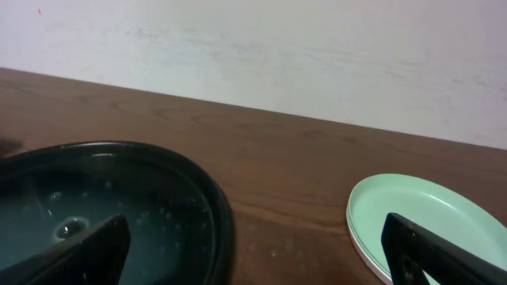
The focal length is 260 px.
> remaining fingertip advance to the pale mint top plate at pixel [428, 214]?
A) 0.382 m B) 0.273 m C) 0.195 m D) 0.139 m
C)
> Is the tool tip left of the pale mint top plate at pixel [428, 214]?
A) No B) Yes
B)
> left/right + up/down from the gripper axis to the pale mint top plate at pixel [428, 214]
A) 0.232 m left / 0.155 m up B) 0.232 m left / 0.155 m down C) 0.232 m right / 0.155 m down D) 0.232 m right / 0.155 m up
C)
